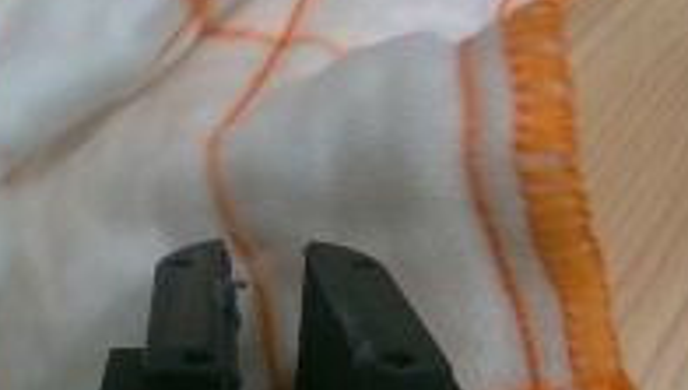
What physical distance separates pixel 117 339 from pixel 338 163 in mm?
39

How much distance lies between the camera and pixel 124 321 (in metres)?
0.094

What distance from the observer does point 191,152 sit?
0.107 m

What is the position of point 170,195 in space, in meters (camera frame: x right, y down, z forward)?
(-0.024, 0.000, 0.103)

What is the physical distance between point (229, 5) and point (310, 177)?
0.132 ft

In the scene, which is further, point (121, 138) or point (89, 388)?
point (121, 138)

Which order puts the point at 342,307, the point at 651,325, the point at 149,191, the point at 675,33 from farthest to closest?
1. the point at 675,33
2. the point at 651,325
3. the point at 149,191
4. the point at 342,307

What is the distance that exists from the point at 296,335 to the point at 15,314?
3.7 centimetres

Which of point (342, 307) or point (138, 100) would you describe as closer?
point (342, 307)

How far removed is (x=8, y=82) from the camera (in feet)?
0.355

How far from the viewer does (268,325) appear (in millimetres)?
100

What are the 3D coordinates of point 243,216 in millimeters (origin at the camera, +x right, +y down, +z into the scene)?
(-14, 3, 104)

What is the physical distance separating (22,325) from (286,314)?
3.4 centimetres

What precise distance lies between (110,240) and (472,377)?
5.0cm

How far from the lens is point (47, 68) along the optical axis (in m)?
0.111

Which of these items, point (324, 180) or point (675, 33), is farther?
point (675, 33)

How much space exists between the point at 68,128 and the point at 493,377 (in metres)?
0.069

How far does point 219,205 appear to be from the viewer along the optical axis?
0.342ft

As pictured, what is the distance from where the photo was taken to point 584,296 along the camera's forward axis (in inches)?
4.18

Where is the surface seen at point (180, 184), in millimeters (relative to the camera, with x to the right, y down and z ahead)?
(-23, -2, 104)

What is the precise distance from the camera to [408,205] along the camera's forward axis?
107mm

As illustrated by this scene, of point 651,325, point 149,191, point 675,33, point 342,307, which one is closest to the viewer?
point 342,307

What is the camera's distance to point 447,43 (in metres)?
0.122
